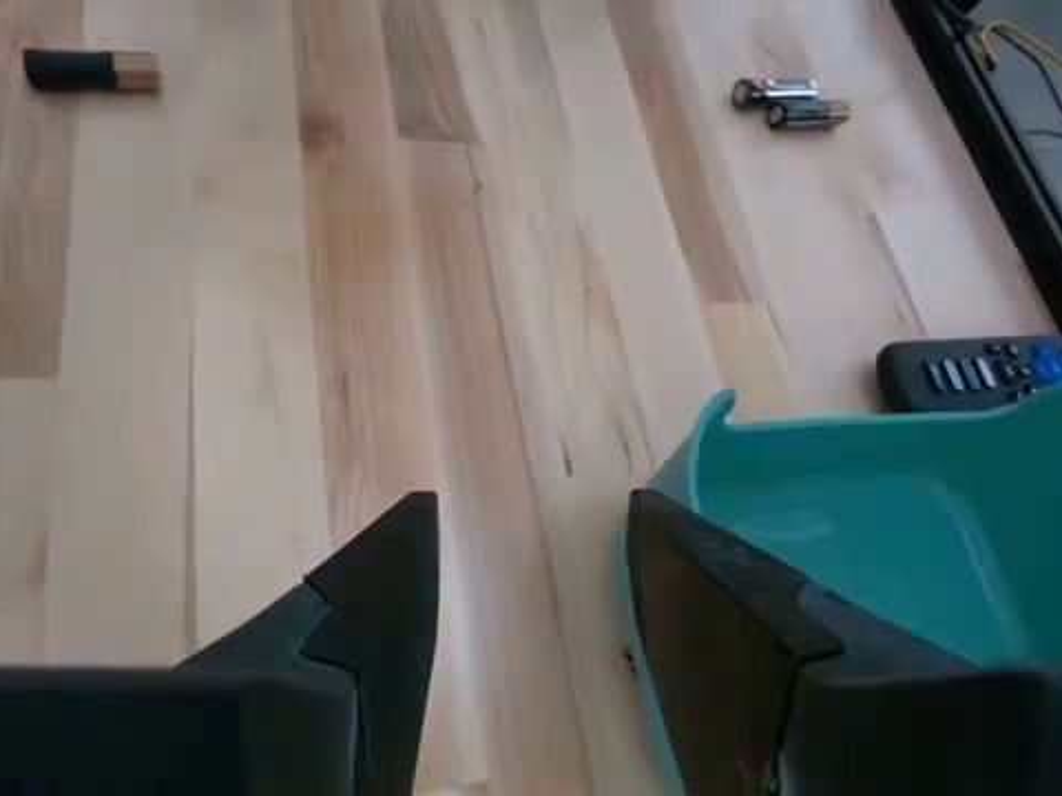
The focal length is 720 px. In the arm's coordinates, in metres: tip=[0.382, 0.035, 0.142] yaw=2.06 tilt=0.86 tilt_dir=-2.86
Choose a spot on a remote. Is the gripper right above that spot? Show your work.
Remote: pixel (983, 370)
Where the gripper would land: (393, 653)
Offset right in the picture ≈ 0.266 m
Offset up in the picture ≈ 0.132 m
Picture right, in the arm's axes = (cos(yaw), sin(yaw)) = (cos(2.06), sin(2.06)) = (-0.470, 0.883)
Picture up, in the arm's axes = (-sin(yaw), cos(yaw)) = (-0.883, -0.470)
Move = offset right × picture right + offset up × picture up = 0.266 × (-0.470, 0.883) + 0.132 × (-0.883, -0.470) = (-0.242, 0.173) m
Goal = tip + move = (0.382, 0.035) + (-0.242, 0.173) = (0.140, 0.208) m
Length of the move = √((-0.242)² + 0.173²) = 0.297 m
Lined up (within 0.02 m)? 0.297 ≥ 0.02, so no
